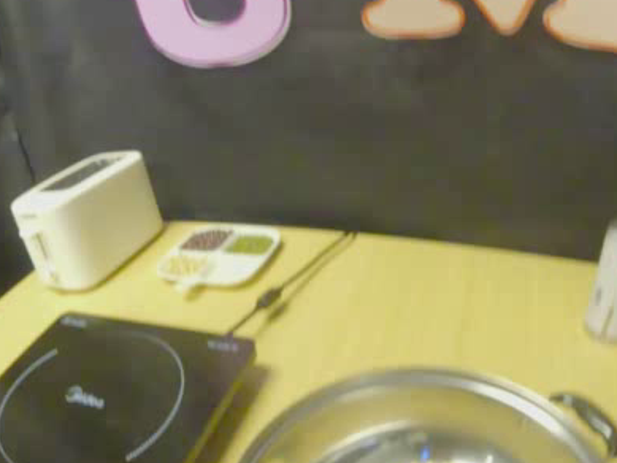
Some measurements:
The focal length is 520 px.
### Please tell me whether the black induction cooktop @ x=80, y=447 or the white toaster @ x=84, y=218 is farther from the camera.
the white toaster

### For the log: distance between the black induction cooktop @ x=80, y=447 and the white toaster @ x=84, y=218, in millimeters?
391 millimeters

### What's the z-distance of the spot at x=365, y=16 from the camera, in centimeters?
61.4 centimeters

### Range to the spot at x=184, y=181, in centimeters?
83.6 centimeters

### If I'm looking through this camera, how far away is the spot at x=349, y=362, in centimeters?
52.1 centimeters

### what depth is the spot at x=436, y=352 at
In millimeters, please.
523 millimeters

